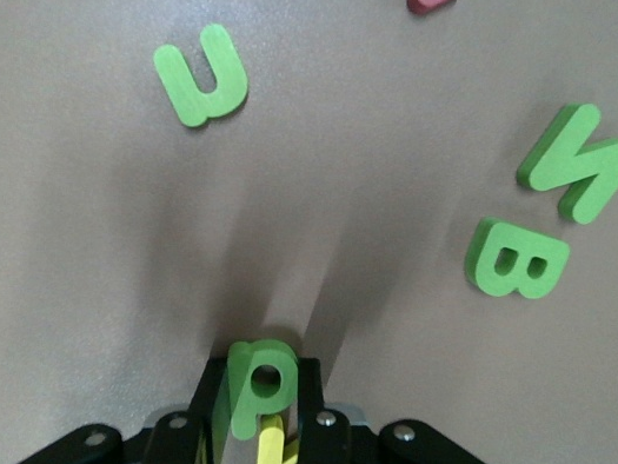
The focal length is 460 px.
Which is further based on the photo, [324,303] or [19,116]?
[324,303]

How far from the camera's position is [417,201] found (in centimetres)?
15.3

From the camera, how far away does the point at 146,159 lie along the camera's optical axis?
5.42 inches

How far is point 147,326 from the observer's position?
0.494ft

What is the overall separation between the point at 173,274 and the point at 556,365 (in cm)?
14.5

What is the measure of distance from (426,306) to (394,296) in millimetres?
13

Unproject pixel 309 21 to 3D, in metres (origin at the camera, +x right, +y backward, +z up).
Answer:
(0.000, -0.135, 0.063)

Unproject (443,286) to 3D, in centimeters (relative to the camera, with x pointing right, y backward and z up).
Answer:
(4.7, -16.2, -1.9)

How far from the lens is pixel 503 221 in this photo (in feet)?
0.50

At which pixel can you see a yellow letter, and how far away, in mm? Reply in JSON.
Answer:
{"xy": [270, 462], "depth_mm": 160}

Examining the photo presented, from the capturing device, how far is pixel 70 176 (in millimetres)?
136

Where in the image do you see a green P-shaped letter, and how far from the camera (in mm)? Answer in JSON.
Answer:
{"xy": [258, 384], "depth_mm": 159}

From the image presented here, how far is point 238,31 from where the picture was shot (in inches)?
5.22

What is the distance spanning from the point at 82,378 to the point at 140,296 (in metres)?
0.04

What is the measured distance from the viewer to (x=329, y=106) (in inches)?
5.57

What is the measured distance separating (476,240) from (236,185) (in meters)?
0.08

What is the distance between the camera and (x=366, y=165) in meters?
0.15

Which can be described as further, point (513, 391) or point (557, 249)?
point (513, 391)

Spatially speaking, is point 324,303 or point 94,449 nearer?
point 94,449
